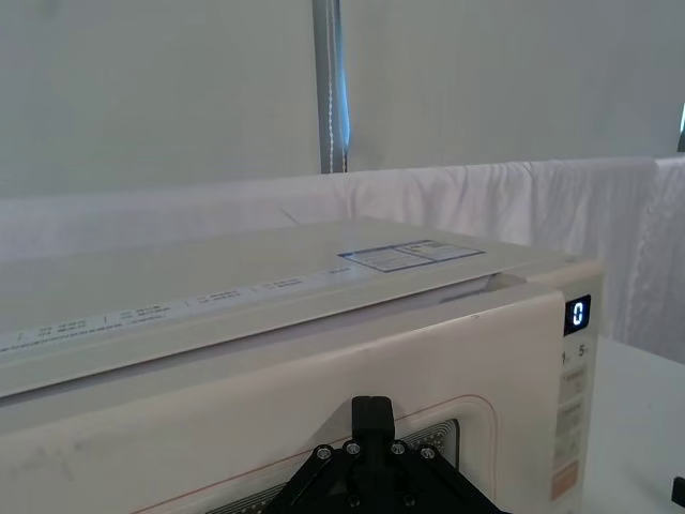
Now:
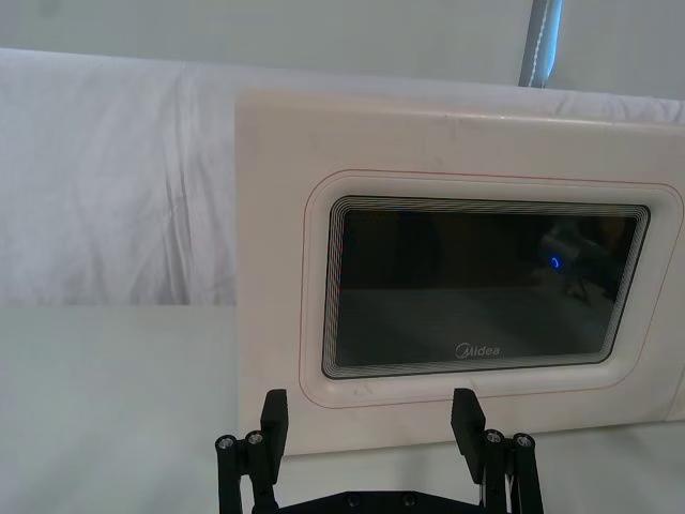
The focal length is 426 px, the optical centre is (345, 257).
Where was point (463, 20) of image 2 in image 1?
[247, 99]
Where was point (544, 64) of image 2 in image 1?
[340, 133]
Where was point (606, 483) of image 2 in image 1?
out of view
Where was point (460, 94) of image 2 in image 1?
[240, 198]
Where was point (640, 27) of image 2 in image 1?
[420, 91]
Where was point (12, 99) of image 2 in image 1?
out of view
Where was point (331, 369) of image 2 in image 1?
out of view
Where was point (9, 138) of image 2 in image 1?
out of view
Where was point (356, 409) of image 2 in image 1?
out of view
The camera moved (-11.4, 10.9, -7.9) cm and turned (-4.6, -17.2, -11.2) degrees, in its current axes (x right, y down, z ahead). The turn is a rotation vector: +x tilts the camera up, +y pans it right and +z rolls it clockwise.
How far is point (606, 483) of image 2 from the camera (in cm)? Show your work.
Match in image 1: out of view, so can't triangulate
Depth: about 30.8 cm
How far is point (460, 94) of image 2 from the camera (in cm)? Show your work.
Match in image 1: (240, 198)
Lens distortion: small
Without the rotation = (240, 198) rotated by (4.6, 17.2, 11.2) degrees = (385, 158)
Parallax in x = 385 - 460 = -75 px
Pixels from centre = 385 - 345 = 40 px
Depth = (focal length * move right - pixels from centre * move ahead) / parallax = (426 * (-11.4) - 40 * (-7.9)) / (-75) = (-4856.4 - (-316)) / (-75) = -4540.4 / (-75) = 60.5 cm
